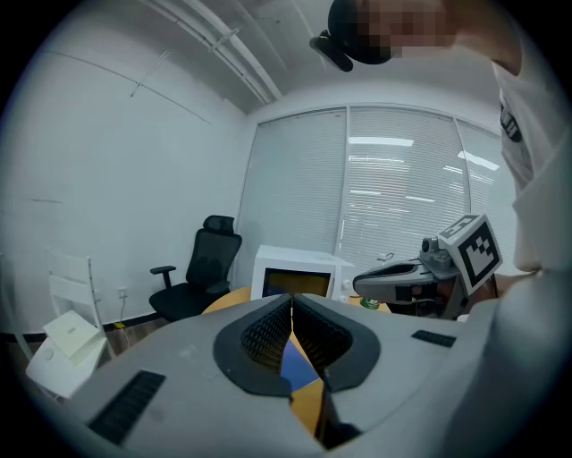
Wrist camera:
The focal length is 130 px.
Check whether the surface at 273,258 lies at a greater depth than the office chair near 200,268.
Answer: no
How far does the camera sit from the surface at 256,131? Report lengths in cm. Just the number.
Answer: 148
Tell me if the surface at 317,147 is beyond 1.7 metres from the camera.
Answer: no
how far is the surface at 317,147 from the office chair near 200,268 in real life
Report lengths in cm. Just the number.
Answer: 158
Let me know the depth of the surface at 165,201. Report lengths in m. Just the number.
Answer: 0.94
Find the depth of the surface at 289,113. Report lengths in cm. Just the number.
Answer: 126
